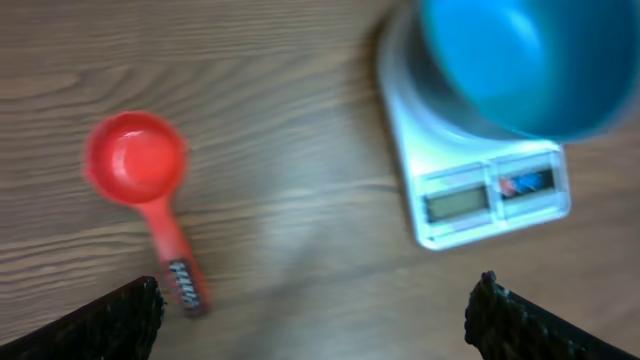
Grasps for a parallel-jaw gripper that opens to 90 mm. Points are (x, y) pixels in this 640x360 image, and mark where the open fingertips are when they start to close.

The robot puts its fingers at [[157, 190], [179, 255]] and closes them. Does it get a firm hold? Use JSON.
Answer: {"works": false, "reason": "too_narrow"}

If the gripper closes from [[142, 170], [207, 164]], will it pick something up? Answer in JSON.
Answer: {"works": false, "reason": "slips"}

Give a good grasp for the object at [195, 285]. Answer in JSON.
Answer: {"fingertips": [[129, 225], [196, 215]]}

